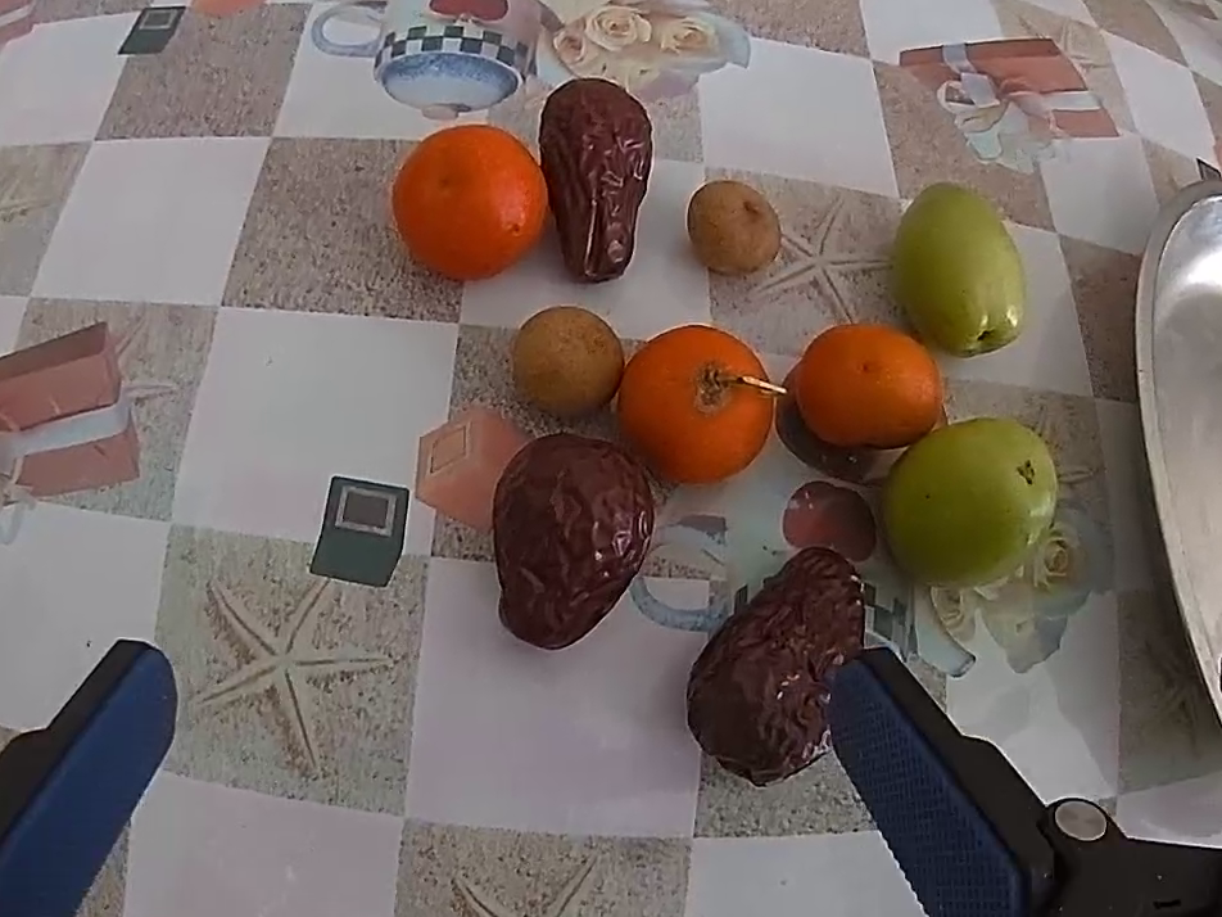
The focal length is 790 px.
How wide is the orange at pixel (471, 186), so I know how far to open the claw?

0.038 meters

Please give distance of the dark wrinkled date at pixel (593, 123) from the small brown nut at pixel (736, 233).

0.046 meters

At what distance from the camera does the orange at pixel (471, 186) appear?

0.185 meters

